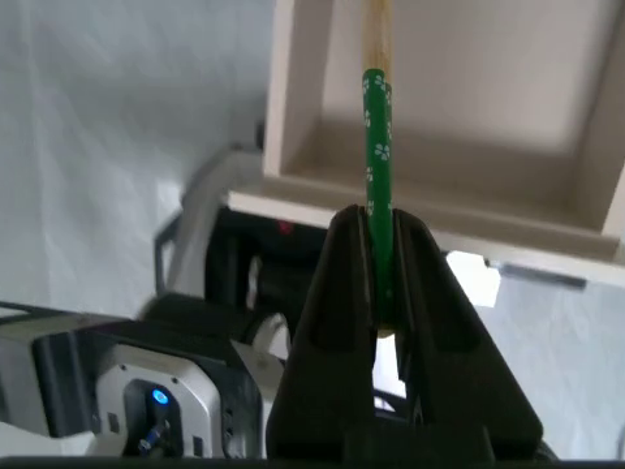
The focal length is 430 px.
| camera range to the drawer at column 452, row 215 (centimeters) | 44.5 |
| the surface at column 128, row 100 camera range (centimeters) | 105.7 |
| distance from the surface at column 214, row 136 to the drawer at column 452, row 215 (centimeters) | 71.0 |
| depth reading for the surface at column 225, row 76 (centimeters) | 95.7 |
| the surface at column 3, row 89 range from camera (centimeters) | 106.8 |
